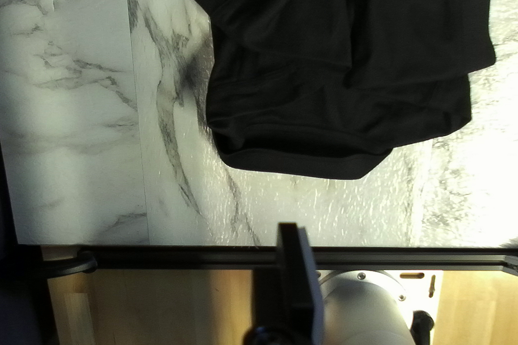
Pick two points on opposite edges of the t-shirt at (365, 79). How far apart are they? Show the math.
Real size ≈ 24.9 cm
Edges: (209, 79), (468, 79)
Size in the image = 468 − 209 = 259 px
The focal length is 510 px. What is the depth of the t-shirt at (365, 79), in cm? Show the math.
Depth = focal length × real size ÷ size in the image = 510 × 24.9 ÷ 259 = 49.0 cm
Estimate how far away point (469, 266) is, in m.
0.577
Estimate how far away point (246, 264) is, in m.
0.590
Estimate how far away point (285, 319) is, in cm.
10.8
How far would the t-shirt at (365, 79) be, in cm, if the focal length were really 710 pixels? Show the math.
Depth = focal length × real size ÷ size in the image = 710 × 24.9 ÷ 259 = 68.3 cm
